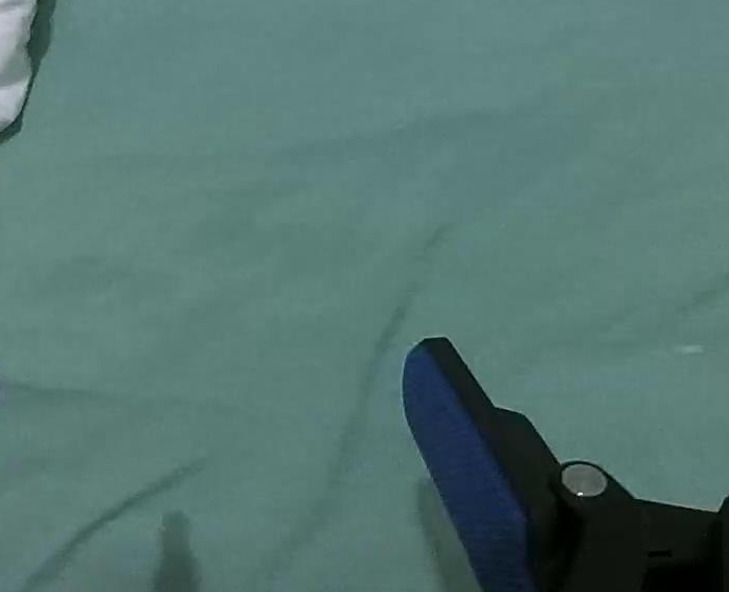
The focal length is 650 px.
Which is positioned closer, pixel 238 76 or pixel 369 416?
pixel 369 416

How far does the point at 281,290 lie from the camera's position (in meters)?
0.244

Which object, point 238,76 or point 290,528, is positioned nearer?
point 290,528

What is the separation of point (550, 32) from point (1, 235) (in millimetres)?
279

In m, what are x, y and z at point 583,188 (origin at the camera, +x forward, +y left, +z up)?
(0.239, -0.086, 0.038)

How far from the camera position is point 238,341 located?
238mm

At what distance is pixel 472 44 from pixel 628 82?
7.3 centimetres

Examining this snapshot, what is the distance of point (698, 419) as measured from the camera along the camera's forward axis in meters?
0.197

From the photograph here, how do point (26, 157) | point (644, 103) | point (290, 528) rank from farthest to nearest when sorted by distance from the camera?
point (26, 157)
point (644, 103)
point (290, 528)

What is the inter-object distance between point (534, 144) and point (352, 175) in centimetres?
7.6

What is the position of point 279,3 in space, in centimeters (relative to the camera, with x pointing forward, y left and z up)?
(30.4, 3.9, 14.9)

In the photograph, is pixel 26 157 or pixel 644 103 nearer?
pixel 644 103

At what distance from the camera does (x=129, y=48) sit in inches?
12.26

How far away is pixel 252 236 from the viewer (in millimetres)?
255

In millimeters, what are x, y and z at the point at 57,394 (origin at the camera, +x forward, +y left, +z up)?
(241, 122, -44)

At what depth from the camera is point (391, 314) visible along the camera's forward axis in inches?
9.18

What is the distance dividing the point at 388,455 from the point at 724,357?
12.3 centimetres

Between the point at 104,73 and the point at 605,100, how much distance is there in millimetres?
252

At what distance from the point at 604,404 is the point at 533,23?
0.171 metres

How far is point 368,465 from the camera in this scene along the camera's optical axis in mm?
210

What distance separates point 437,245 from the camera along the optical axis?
0.240 meters

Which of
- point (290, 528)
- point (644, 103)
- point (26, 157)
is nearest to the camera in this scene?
point (290, 528)

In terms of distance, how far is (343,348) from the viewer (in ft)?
0.757
